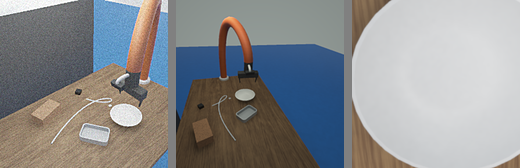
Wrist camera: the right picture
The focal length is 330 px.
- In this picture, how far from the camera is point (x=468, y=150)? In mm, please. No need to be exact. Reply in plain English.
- Looks like 282mm.
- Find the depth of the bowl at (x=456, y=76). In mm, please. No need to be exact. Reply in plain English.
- Looks like 273mm.
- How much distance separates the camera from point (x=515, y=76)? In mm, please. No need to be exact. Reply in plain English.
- It's about 269mm away.
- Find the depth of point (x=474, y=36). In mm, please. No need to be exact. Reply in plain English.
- Approximately 259mm.
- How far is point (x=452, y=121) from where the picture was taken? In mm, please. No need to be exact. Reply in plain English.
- Estimated at 288mm.
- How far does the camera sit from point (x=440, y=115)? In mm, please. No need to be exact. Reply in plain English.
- Depth: 287mm.
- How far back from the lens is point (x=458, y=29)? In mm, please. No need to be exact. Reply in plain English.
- I'd estimate 257mm.
